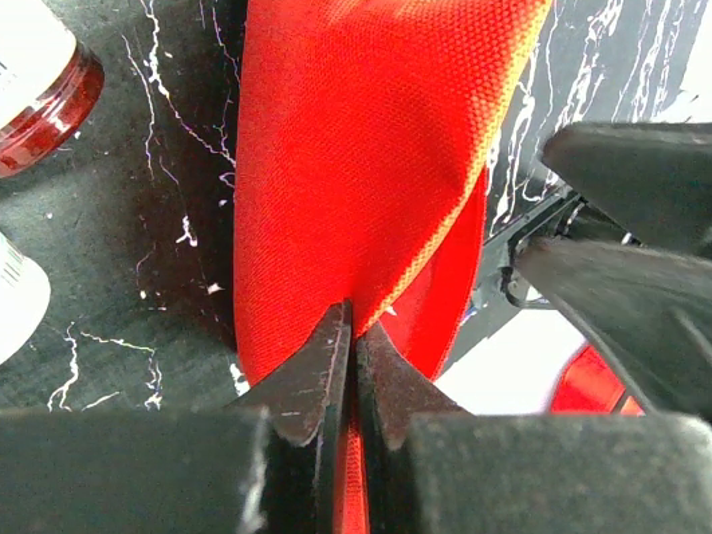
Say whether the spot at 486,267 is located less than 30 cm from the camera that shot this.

no

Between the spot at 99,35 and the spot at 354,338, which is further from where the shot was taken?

spot at 99,35

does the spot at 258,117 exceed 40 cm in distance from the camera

no

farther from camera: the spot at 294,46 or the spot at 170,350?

spot at 170,350

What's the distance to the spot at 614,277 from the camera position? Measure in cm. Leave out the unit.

12.0

